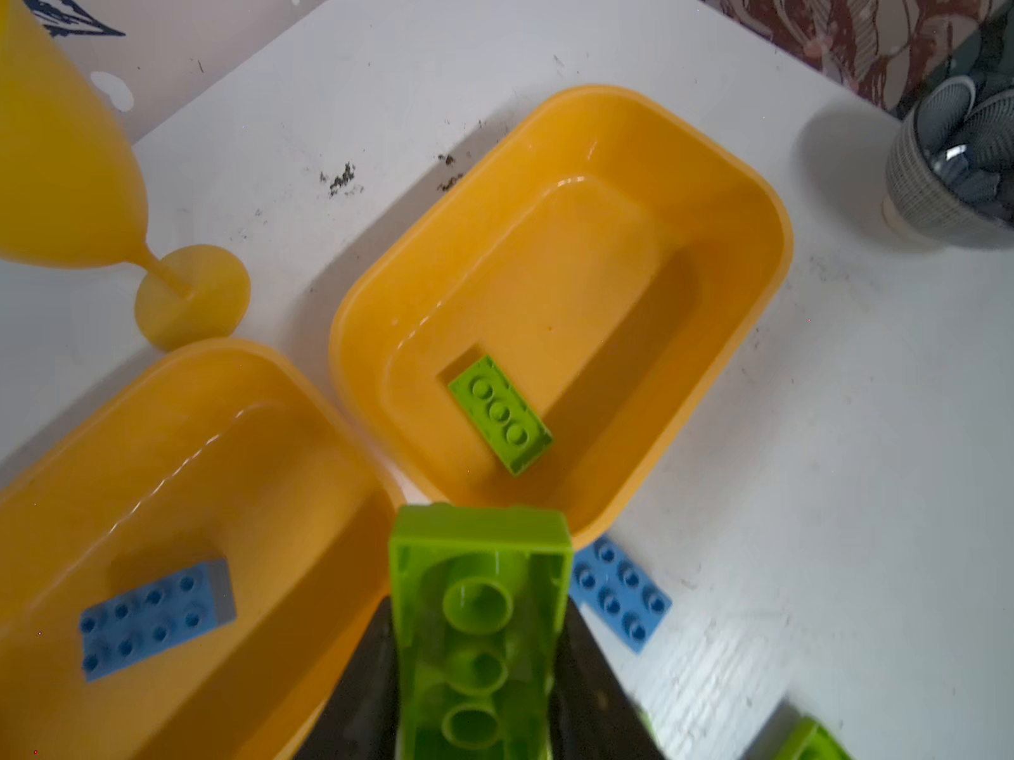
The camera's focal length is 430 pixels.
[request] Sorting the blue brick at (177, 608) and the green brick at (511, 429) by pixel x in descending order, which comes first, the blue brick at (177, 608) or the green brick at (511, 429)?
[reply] the green brick
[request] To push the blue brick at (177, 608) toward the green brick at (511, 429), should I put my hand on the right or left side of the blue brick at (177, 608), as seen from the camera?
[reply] left
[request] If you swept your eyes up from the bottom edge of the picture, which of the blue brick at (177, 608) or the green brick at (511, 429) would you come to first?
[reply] the blue brick
